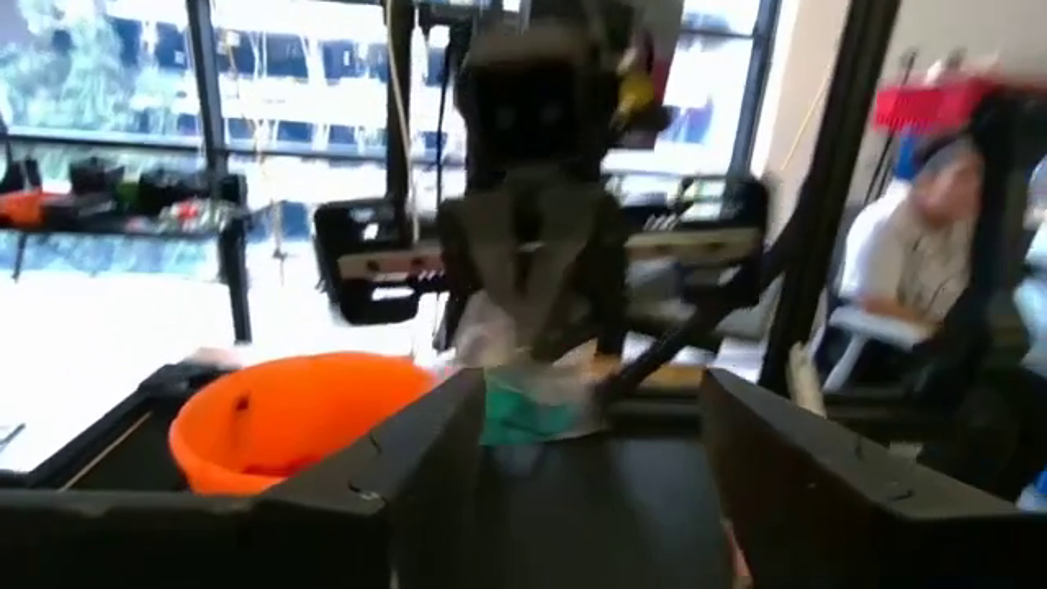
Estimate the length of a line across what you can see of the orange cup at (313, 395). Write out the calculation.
Physical size ≈ 16.8 cm
Edge pixels: (181, 467), (387, 356)
Apparent size = √((387 - 181)² + (467 - 356)²) = 234 px
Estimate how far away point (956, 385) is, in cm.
65.3
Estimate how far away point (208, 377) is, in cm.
62.7
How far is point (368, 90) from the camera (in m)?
3.101
